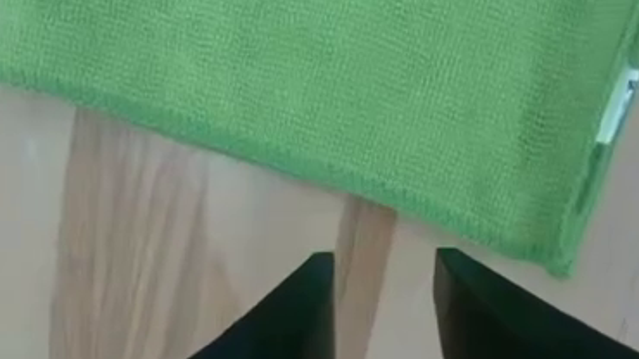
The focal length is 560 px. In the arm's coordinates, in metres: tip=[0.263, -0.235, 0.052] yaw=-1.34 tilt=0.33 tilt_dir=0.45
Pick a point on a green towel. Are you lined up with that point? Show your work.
Green towel: at (368, 23)
Where the gripper would land: (379, 235)
Error right in the picture ≈ -0.003 m
Error up in the picture ≈ 0.064 m
Picture right, in the arm's axes = (cos(yaw), sin(yaw)) = (cos(-1.34), sin(-1.34)) = (0.229, -0.973)
Picture up, in the arm's axes = (-sin(yaw), cos(yaw)) = (0.973, 0.229)
Move = error right × picture right + error up × picture up = -0.003 × (0.229, -0.973) + 0.064 × (0.973, 0.229) = (0.062, 0.018) m
Target = tip + move = (0.263, -0.235) + (0.062, 0.018) = (0.325, -0.217) m
Distance to move = √(0.062² + 0.018²) = 0.065 m
Lined up (within 0.02 m)? 0.065 ≥ 0.02, so no
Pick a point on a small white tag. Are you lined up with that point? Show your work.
Small white tag: at (626, 85)
Where the gripper would land: (379, 235)
Error right in the picture ≈ 0.071 m
Error up in the picture ≈ 0.045 m
Picture right, in the arm's axes = (cos(yaw), sin(yaw)) = (cos(-1.34), sin(-1.34)) = (0.229, -0.973)
Picture up, in the arm's axes = (-sin(yaw), cos(yaw)) = (0.973, 0.229)
Move = error right × picture right + error up × picture up = 0.071 × (0.229, -0.973) + 0.045 × (0.973, 0.229) = (0.060, -0.059) m
Target = tip + move = (0.263, -0.235) + (0.060, -0.059) = (0.323, -0.294) m
Distance to move = √(0.060² + (-0.059)²) = 0.084 m
Lined up (within 0.02 m)? 0.084 ≥ 0.02, so no
